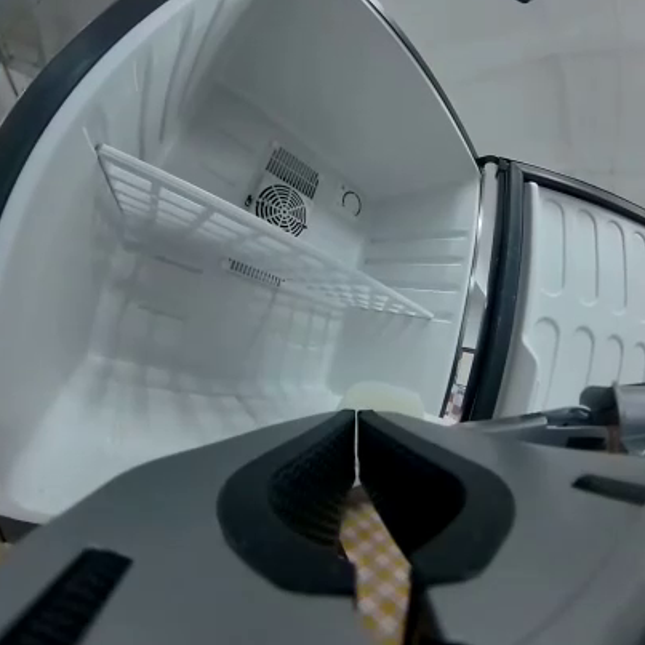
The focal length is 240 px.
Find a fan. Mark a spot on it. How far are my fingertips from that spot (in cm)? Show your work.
Where the fingertips would meet: pixel (364, 406), depth ≈ 11.0 cm
Fan: pixel (277, 204), depth ≈ 32.3 cm
Forward = object depth − fingertip depth = 32.3 − 11.0 = 21.3 cm
Right of the fingertips ≈ -10.7 cm
Down from the fingertips ≈ -18.3 cm
Total distance = √(forward² + right² + down²) = √(21.3² + (-10.7)² + (-18.3)²) = 30.1 cm
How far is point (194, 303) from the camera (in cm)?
26.4
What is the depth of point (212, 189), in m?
0.26
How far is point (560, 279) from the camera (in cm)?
26.3
